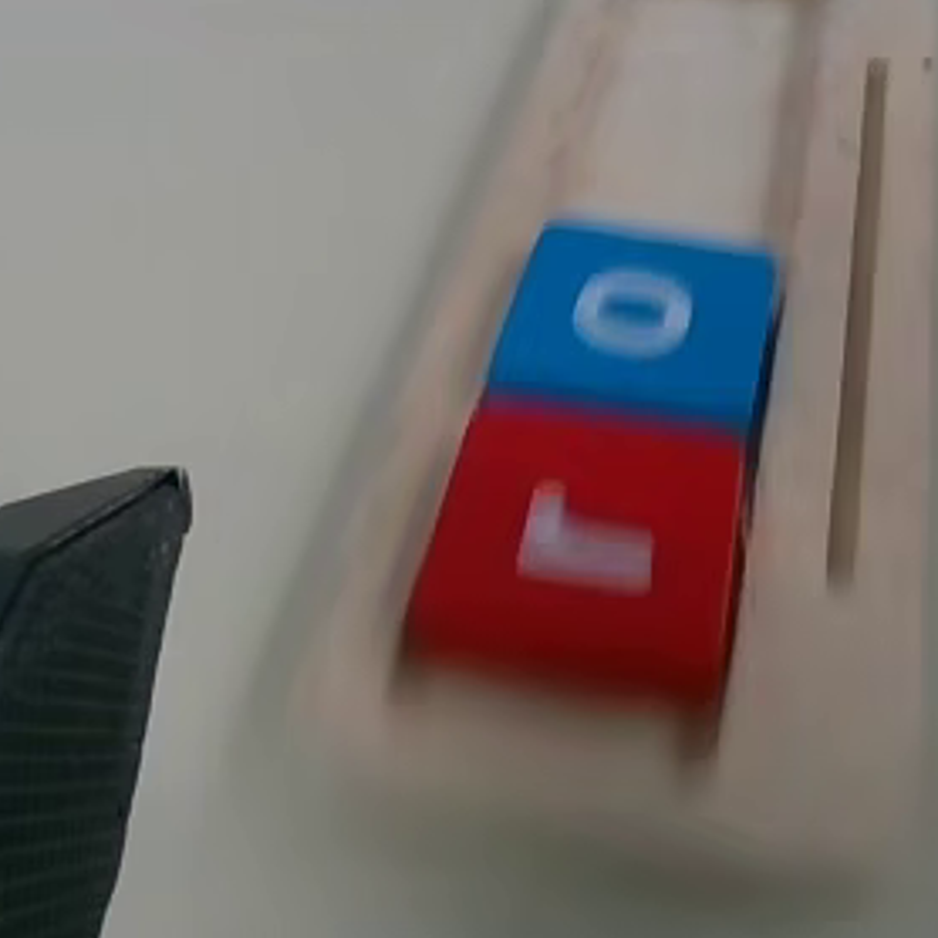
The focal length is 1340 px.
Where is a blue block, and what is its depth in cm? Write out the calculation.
Position in the image: (622, 318)
Endpoints: (514, 302), (770, 346)
Apparent size = √((770 − 514)² + (346 − 302)²) = 260 px
Real size ≈ 3.2 cm
Depth = focal length × real size / apparent size = 1340 × 3.2 / 260 = 16.5 cm
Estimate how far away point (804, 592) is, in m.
0.143
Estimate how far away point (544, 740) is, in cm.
13.3
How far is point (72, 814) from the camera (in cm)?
7.8
